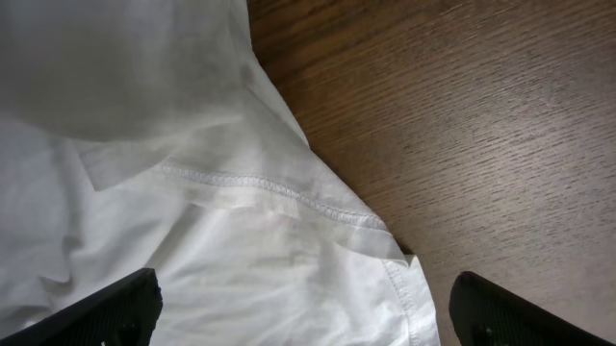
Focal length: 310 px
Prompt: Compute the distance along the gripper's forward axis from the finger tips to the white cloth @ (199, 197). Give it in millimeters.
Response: 77 millimeters

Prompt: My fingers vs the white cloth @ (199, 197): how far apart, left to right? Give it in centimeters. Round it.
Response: 6 centimeters to the left

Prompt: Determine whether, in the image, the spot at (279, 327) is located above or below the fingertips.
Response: below

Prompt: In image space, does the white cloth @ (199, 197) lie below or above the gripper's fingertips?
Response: above

